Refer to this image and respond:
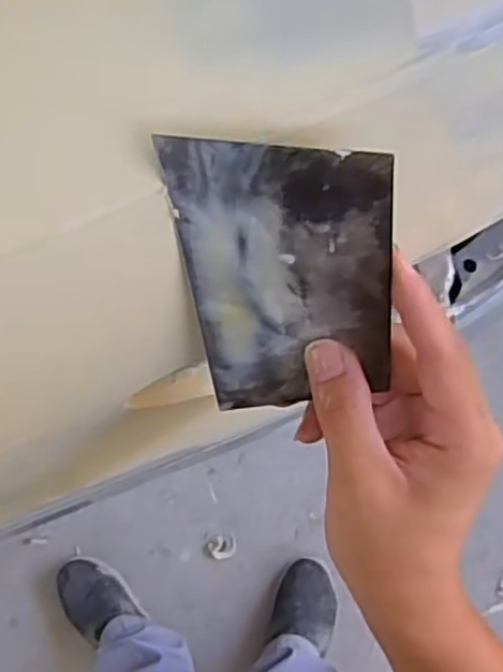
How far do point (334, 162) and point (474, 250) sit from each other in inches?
12.61

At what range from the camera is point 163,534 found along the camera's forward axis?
1221 mm

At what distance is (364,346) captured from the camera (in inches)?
12.19

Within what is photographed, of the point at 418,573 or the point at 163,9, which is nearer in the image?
the point at 163,9

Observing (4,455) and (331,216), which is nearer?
(331,216)

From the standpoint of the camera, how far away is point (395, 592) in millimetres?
313

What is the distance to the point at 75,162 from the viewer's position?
245 millimetres

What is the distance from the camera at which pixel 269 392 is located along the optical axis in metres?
0.327

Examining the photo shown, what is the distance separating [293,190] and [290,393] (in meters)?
0.104

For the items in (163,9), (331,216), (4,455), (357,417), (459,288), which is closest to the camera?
(163,9)

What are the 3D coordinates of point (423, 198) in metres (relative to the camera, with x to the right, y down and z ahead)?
(0.065, -0.052, 0.292)

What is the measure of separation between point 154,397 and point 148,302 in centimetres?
9.9

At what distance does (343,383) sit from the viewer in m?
0.302

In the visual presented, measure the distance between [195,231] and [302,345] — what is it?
2.82 inches

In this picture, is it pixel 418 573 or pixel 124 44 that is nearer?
pixel 124 44

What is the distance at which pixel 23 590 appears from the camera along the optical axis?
1.206 meters

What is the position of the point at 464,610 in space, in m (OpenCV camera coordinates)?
(0.093, 0.121, 0.329)

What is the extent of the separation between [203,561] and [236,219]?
3.399ft

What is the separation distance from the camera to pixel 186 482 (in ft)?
4.012

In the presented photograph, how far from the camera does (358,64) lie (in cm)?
24.9

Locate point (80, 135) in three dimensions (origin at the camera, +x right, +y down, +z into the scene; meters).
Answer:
(-0.055, -0.063, 0.243)

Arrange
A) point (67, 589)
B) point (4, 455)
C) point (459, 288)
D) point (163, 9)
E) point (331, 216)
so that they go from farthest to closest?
point (67, 589), point (459, 288), point (4, 455), point (331, 216), point (163, 9)

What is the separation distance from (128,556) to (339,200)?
1055 millimetres
